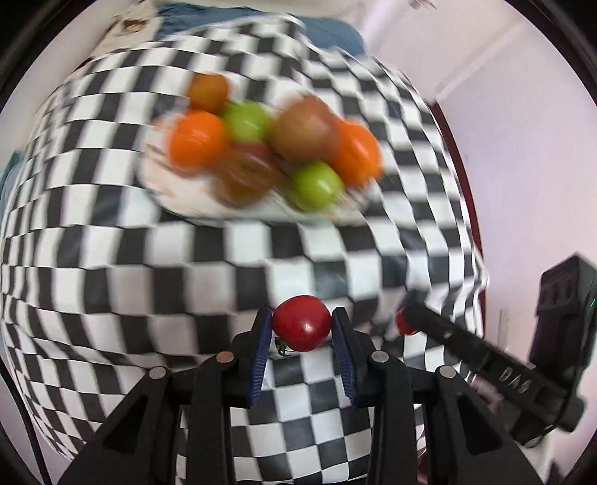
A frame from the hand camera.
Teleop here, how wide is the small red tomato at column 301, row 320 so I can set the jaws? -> 0.028 m
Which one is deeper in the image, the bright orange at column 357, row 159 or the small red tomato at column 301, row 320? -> The bright orange
